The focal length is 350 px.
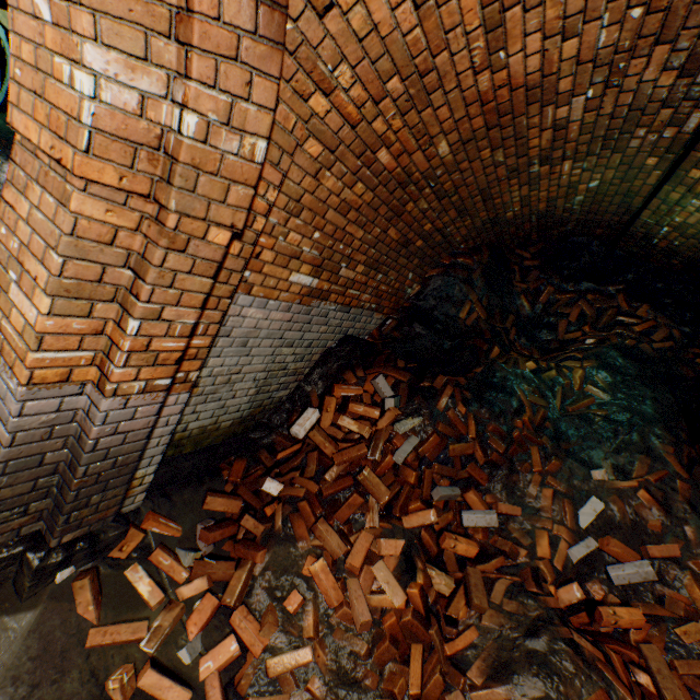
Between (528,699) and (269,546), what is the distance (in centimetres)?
201

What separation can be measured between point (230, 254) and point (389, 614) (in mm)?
2760

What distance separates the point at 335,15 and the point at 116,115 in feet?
3.40

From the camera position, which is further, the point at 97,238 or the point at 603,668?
the point at 603,668

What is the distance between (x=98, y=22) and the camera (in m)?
1.15

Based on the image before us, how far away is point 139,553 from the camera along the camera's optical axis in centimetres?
254

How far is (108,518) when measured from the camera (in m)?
2.34

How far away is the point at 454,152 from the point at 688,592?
4009 millimetres

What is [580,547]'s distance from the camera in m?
3.08

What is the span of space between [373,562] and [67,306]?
270 centimetres

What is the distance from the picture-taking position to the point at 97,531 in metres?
2.29

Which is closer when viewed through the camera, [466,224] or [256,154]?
[256,154]

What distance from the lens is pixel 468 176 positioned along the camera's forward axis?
10.6ft

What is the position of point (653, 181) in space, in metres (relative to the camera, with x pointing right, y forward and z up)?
(2.91, 3.36, 1.62)

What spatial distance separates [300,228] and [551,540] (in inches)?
135

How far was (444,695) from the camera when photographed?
2.48 m

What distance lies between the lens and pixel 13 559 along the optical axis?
79.0 inches

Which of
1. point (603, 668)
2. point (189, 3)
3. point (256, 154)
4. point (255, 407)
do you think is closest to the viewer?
point (189, 3)

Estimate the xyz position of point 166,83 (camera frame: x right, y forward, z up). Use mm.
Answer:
(-715, 1365, 1039)

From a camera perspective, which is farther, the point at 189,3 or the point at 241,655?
the point at 241,655

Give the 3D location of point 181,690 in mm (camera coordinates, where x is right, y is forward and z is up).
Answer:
(-1006, 2084, -2029)

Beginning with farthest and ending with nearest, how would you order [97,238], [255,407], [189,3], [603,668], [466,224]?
1. [466,224]
2. [255,407]
3. [603,668]
4. [97,238]
5. [189,3]

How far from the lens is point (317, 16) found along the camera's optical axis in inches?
60.1
